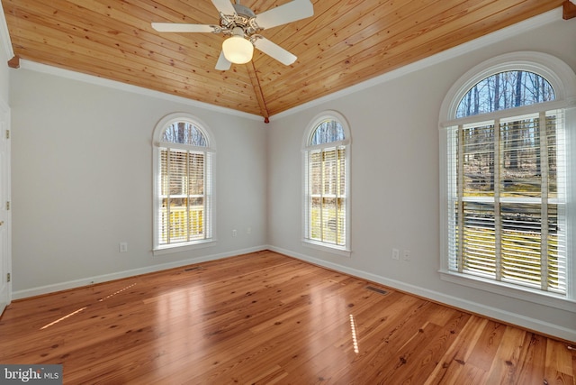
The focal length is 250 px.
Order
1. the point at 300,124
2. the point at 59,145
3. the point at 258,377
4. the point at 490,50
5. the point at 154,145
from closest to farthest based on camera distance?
1. the point at 258,377
2. the point at 490,50
3. the point at 59,145
4. the point at 154,145
5. the point at 300,124

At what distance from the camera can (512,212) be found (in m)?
2.38

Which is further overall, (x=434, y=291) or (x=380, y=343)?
(x=434, y=291)

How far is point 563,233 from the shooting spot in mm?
2117

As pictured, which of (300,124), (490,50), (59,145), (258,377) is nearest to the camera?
(258,377)

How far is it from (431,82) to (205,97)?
3.28 meters

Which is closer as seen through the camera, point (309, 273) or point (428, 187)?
point (428, 187)

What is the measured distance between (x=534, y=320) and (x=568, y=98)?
1.91m

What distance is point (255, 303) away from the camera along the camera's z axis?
2.78 metres

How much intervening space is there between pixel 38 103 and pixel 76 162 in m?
0.76

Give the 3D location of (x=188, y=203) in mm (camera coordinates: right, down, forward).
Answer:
(-1646, 179, 4156)

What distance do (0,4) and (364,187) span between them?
4144mm

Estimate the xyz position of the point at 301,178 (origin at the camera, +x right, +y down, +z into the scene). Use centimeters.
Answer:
(24, -25, 441)

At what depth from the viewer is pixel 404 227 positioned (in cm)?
308

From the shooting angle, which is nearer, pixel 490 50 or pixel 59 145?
pixel 490 50

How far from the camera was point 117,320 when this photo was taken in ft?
7.91

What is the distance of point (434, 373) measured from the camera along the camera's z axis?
1.73 m

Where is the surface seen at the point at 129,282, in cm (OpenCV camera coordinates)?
(-214, 121, 338)

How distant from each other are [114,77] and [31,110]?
996mm

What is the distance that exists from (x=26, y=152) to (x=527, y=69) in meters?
5.26

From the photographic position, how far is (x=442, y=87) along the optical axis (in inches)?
109

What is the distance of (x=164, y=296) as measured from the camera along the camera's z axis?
116 inches

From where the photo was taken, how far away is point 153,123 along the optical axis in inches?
148
